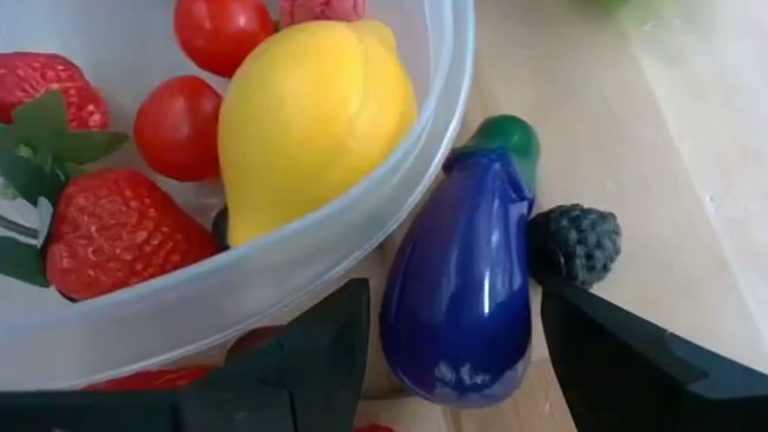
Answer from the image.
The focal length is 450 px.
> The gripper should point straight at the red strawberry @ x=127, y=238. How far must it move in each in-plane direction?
About 71 millimeters to the left and 20 millimeters up.
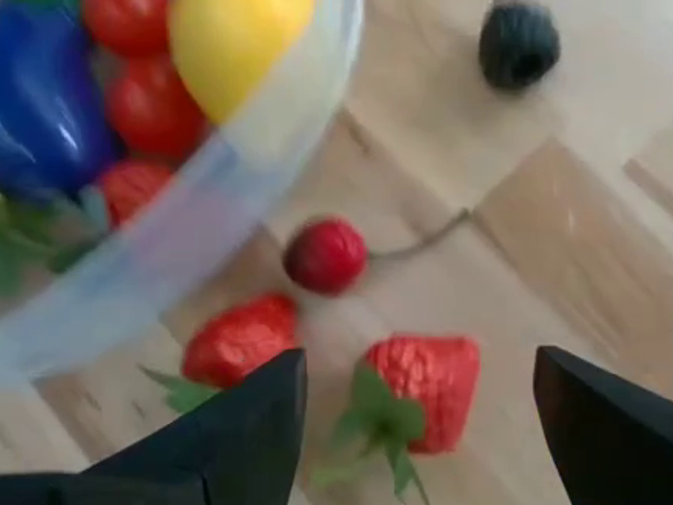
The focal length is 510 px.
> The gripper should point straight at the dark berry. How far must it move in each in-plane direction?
About 28 millimeters to the right and 70 millimeters up.
